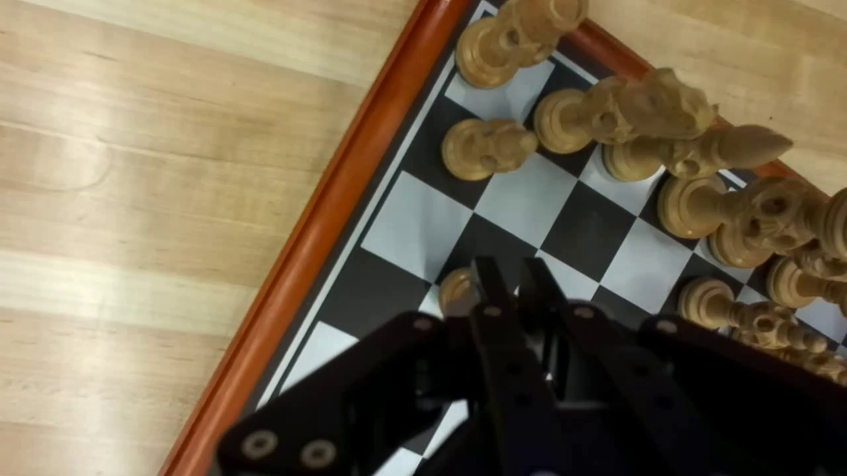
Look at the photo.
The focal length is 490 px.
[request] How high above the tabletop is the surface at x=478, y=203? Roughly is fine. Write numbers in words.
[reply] Two centimetres.
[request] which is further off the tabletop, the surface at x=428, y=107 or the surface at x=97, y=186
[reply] The surface at x=428, y=107.
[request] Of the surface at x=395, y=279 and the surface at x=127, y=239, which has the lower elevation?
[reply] The surface at x=127, y=239.
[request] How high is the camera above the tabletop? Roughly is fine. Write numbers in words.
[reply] Twenty-four centimetres.
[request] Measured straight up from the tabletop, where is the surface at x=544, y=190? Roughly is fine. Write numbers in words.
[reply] Two centimetres.
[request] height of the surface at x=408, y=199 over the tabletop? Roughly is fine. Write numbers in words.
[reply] Two centimetres.
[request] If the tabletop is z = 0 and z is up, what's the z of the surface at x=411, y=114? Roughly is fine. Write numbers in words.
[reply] Two centimetres.
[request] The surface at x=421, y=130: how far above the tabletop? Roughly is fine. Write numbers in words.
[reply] Two centimetres.
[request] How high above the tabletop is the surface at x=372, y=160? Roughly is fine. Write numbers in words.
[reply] Two centimetres.
